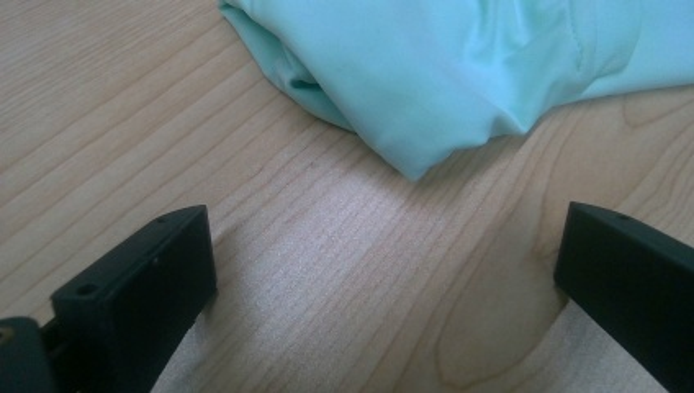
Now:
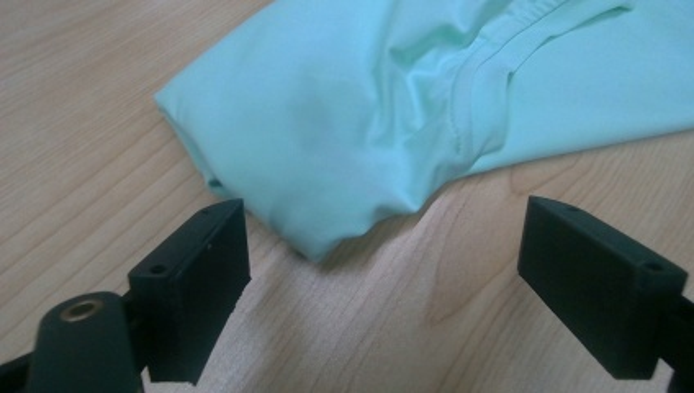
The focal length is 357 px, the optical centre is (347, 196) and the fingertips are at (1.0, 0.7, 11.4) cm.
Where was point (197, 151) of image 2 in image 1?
[275, 44]
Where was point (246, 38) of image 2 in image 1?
out of view
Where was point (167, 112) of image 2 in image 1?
[235, 4]
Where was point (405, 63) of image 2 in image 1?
out of view
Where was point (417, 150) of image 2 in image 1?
[524, 67]
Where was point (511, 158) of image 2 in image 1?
[628, 84]
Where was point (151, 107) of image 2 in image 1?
[209, 5]
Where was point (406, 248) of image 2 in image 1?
[508, 174]
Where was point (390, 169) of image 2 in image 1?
[493, 85]
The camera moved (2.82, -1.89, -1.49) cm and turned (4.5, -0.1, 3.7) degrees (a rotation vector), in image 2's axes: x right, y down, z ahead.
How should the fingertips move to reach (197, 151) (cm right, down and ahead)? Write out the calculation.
Same point in image 1: (275, 44)
Lens distortion: small
With the camera's turn undone = (275, 44) rotated by (-4.5, 0.1, -3.7) degrees = (269, 81)
Disparity in x = 269 - 197 = 72 px
Pixels from centre = 269 - 347 = -78 px
Depth = (focal length * move right - pixels from centre * move ahead) / disparity = (357 * 2.82 - (-78) * (-1.49)) / 72 = (1006.74 - 116.22) / 72 = 890.52 / 72 = 12.4 cm
Right of the camera = (x - centre x) * depth / focal length = (197 - 347) * 12.4 / 357 = -5.2 cm
Down from the camera = (y - centre y) * depth / focal length = (151 - 196) * 12.4 / 357 = -1.6 cm
From the fingertips = (right, down, depth) - fingertips = (-5.2, -1.6, 12.4) - (1.0, 0.7, 11.4) = (-6.2, -2.3, 1.0) cm
Between the fingers? no
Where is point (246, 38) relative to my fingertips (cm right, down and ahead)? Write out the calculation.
Same point in image 1: out of view, so can't triangulate
Depth ~ 14.2 cm
Right of the camera = (x - centre x) * depth / focal length = (246 - 347) * 14.2 / 357 = -4.0 cm
Down from the camera = (y - centre y) * depth / focal length = (38 - 196) * 14.2 / 357 = -6.3 cm
From the fingertips = (right, down, depth) - fingertips = (-4.0, -6.3, 14.2) - (1.0, 0.7, 11.4) = (-5.0, -7.0, 2.8) cm
Between the fingers? no
